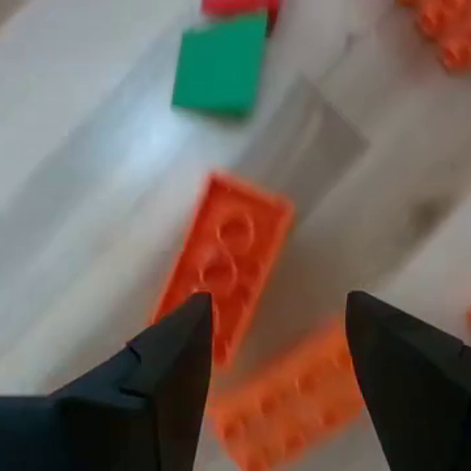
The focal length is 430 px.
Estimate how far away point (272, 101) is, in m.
0.17
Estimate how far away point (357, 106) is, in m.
0.17
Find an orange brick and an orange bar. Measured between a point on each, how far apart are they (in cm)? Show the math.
Orange brick: at (225, 262), depth ≈ 15.1 cm
Orange bar: at (295, 406), depth ≈ 15.7 cm
Difference across the image ≈ 6.0 cm
Depth difference = 15.7 - 15.1 = 0.6 cm
Total distance = √(difference across the image² + depth difference²) = √(6.0² + 0.6²) = 6.0 cm
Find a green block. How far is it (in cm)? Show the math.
Location: (223, 47)
Edge pixels: (180, 52), (260, 65)
Size in the image = √((260 - 180)² + (65 - 52)²) = 81 px
Actual size ≈ 3.1 cm
Depth = focal length × actual size / size in the image = 430 × 3.1 / 81 = 16.5 cm
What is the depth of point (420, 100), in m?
0.17
